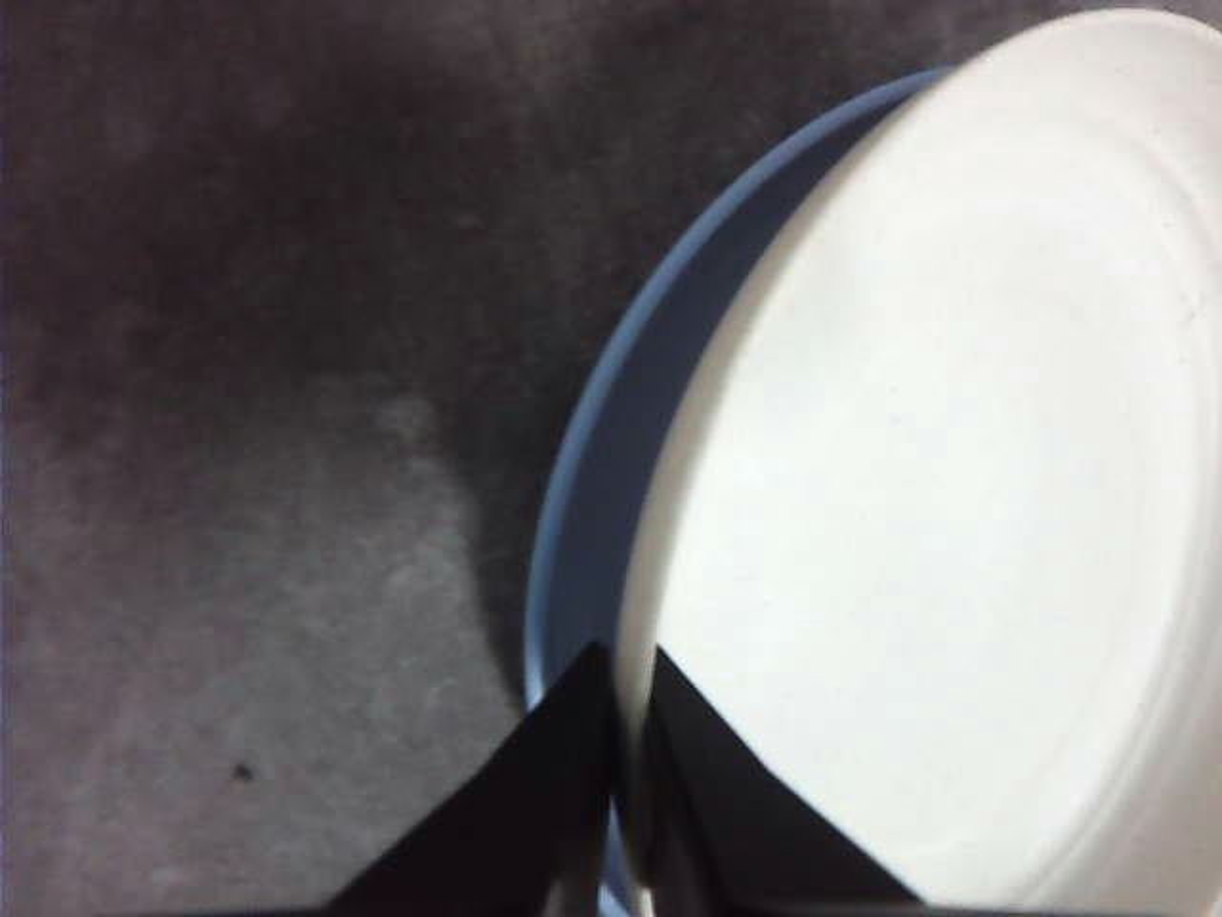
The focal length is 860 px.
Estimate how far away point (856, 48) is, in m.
0.177
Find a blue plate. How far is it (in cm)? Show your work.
Pixel: (642, 371)
Edge pixels: (525, 641), (828, 112)
Span in the image = sqrt((828 - 525)^2 + (641 - 112)^2) = 610 px
True span: about 12.2 cm
Depth = focal length * true span / span in the image = 860 * 12.2 / 610 = 17.2 cm
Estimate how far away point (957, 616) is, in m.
0.165
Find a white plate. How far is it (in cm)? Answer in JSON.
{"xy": [927, 554], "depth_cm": 15.5}
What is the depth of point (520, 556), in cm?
17.1
